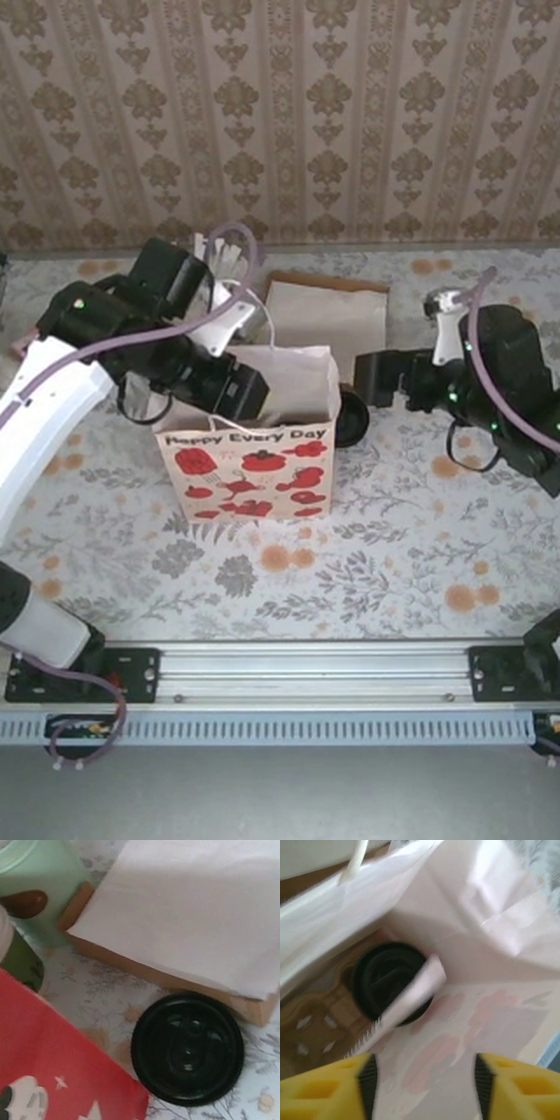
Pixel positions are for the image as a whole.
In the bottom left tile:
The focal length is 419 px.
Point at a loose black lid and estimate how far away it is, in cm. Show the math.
Pixel: (187, 1047)
Edge pixels: (130, 1049), (244, 1049)
Apparent span = 244 - 130 = 114 px
True span ≈ 8.9 cm
Depth = focal length * true span / apparent span = 419 * 8.9 / 114 = 32.7 cm
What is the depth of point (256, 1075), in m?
0.335
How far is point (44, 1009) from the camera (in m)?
0.195
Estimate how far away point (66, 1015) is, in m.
0.432
